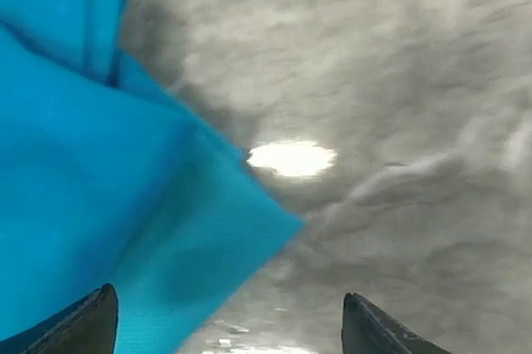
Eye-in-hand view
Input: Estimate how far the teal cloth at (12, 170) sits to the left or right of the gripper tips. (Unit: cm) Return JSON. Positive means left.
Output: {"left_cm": 6.8}
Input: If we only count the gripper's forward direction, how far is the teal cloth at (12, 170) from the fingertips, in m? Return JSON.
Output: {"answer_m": 0.038}
